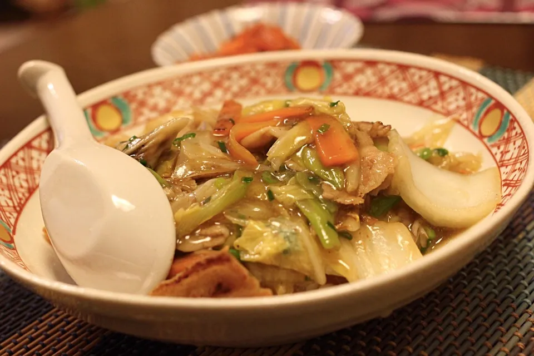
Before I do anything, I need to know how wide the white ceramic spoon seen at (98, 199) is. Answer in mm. 41 millimeters
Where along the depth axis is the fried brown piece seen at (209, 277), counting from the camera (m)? 0.219 meters
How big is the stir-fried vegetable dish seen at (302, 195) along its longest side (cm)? 15.0 centimeters
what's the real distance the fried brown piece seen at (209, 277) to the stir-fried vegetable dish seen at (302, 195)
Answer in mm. 51 millimeters
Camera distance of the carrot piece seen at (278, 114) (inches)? 11.3 inches
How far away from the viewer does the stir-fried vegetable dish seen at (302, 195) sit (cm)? 25.0 centimeters
